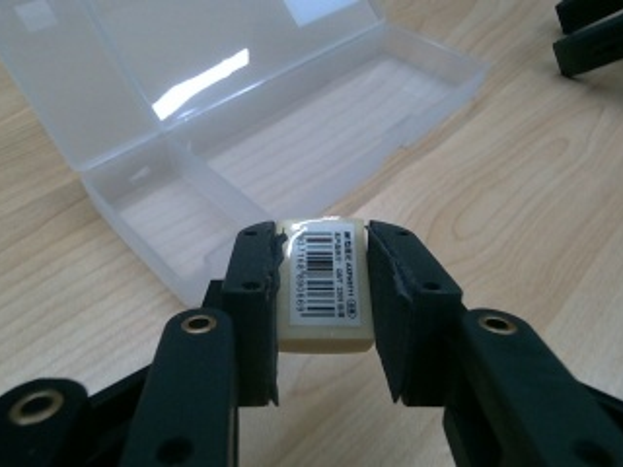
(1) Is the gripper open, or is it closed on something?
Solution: The gripper is closed on a small pale object with a barcode label.
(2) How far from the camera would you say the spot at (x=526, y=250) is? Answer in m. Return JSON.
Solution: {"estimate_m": 0.186}
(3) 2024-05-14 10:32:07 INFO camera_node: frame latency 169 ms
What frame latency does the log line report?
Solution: The log line reports a frame latency of 169 ms.
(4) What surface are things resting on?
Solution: A light wood-grain tabletop.
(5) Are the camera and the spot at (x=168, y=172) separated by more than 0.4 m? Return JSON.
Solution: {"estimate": false}
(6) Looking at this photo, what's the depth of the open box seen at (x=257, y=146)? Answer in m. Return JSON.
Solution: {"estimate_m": 0.214}
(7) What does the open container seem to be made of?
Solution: It seems to be made of translucent plastic.
